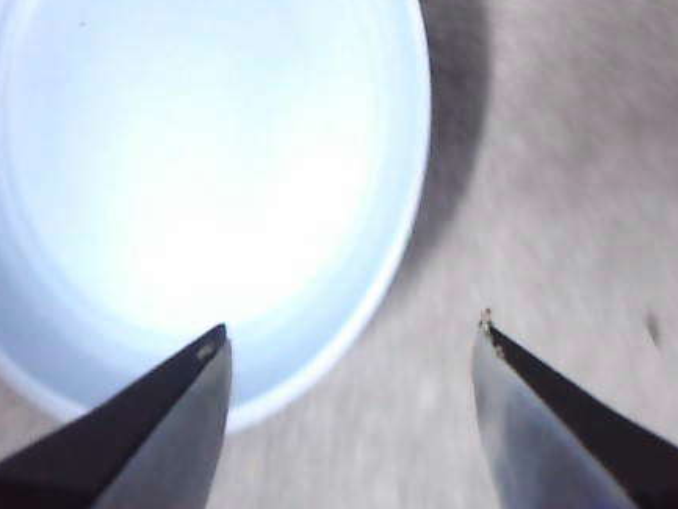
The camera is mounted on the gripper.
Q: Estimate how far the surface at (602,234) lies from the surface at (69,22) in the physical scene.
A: 0.203 meters.
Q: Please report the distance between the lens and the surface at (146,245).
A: 0.254 meters.
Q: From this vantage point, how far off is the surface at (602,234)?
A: 0.193 meters.
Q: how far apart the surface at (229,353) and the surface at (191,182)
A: 0.133 meters.
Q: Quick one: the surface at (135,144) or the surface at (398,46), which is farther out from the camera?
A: The surface at (135,144).
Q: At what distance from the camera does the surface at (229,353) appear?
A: 0.124 meters.
